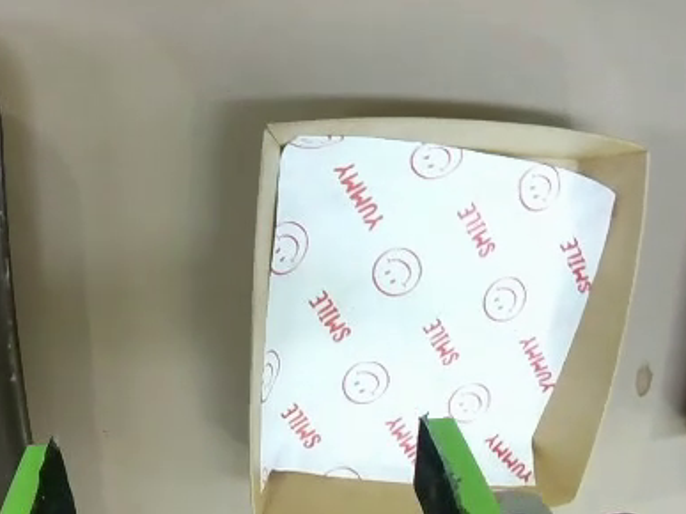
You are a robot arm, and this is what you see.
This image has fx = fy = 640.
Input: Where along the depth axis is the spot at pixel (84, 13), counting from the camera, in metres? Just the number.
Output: 0.182
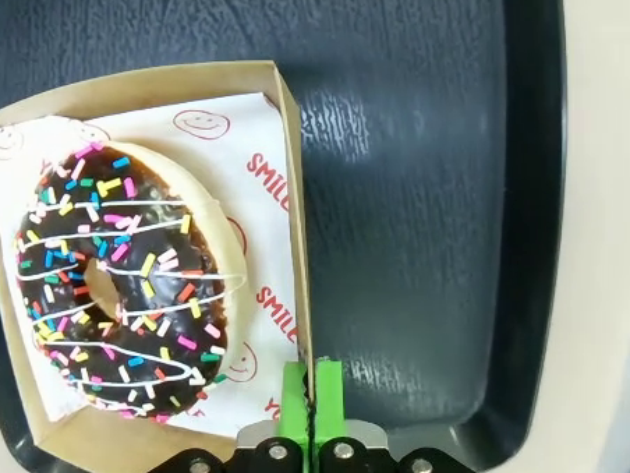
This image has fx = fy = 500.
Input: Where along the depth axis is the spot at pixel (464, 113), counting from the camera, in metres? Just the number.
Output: 0.220
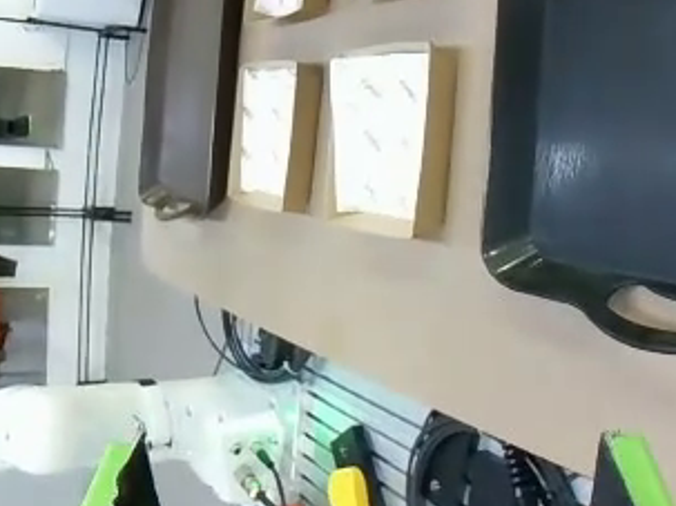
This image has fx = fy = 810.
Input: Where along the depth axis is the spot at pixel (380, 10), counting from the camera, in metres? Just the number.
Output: 0.669
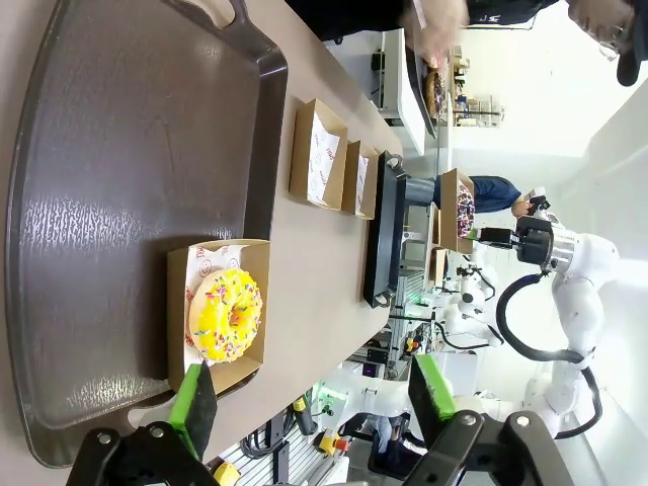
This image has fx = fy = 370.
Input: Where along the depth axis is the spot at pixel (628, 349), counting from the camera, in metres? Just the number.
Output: 2.019
